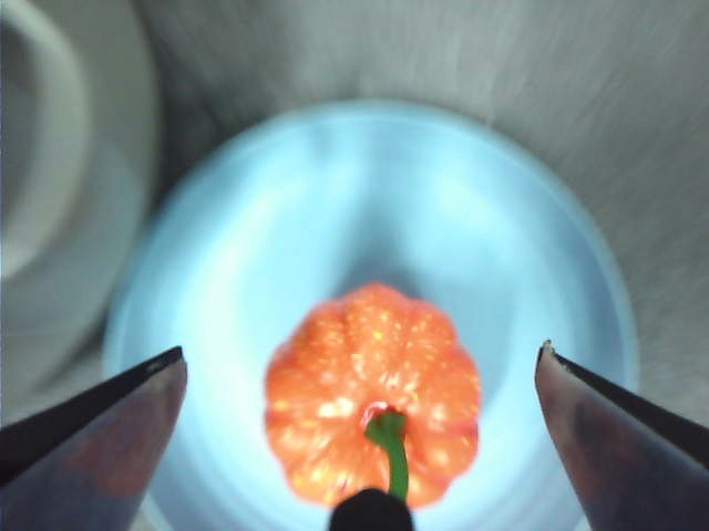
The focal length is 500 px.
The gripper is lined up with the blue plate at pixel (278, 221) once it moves 1.5 inches to the left and 0.4 inches up.
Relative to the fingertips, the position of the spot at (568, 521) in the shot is lower.
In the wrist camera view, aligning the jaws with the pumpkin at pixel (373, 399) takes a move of 0.1 inches to the right and 1.1 inches down.
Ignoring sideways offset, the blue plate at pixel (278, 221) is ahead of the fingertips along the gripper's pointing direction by 3.9 inches.
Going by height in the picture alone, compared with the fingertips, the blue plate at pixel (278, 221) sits higher.
